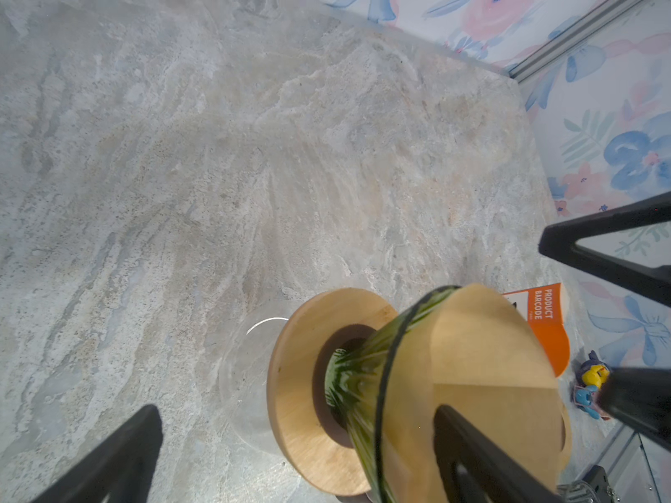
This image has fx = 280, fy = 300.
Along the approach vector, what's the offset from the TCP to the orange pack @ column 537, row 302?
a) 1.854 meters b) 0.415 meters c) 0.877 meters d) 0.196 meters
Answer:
d)
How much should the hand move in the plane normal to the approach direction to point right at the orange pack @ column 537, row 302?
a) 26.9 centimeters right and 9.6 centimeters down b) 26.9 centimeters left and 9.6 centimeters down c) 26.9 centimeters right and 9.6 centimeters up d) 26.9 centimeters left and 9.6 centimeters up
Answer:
a)
